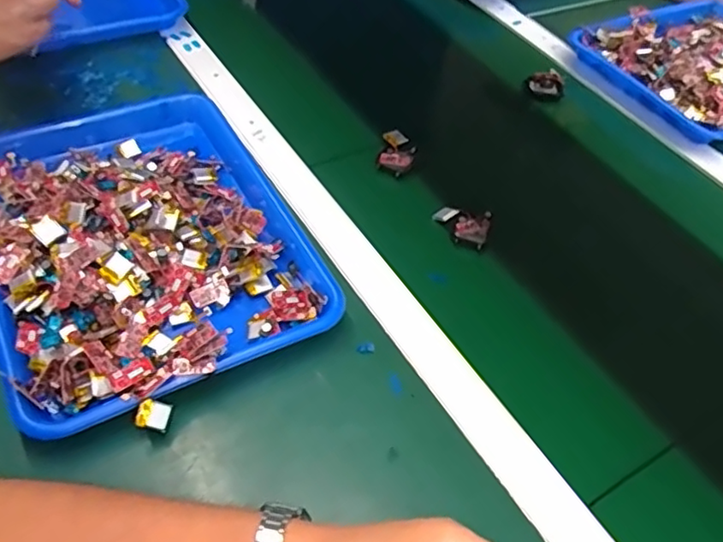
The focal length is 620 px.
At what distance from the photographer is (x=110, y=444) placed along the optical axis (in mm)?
434

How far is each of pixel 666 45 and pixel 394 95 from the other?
4.068ft

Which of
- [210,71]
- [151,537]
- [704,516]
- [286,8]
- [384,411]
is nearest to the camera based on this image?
[151,537]

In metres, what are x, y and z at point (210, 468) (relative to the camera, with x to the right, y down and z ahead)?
(-0.104, 0.137, 0.424)

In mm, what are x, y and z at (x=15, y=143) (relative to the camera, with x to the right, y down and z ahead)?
(-325, -119, 591)

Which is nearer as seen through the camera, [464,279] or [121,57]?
[464,279]

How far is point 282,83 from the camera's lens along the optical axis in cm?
187.3

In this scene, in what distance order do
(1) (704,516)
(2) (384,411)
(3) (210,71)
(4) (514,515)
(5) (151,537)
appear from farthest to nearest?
(3) (210,71)
(1) (704,516)
(2) (384,411)
(4) (514,515)
(5) (151,537)

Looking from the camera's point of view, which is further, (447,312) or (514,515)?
(447,312)

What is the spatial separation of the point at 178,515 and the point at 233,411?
104 millimetres

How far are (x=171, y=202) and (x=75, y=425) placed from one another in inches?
8.34

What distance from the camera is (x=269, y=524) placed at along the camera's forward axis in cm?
34.6

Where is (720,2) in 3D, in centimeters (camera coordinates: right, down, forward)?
(51.8, -38.5, 90.7)

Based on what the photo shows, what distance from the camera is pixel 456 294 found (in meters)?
0.574

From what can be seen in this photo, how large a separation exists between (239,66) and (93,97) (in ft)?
3.787

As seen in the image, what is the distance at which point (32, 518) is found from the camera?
1.088 ft

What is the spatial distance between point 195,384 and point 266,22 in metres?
1.412

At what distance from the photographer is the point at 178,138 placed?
64.7cm

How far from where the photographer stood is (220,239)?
20.71 inches

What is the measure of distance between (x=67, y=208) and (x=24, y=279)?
7.1 cm

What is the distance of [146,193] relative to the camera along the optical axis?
1.757ft

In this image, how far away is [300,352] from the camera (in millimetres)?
482

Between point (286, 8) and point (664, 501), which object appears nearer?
point (664, 501)
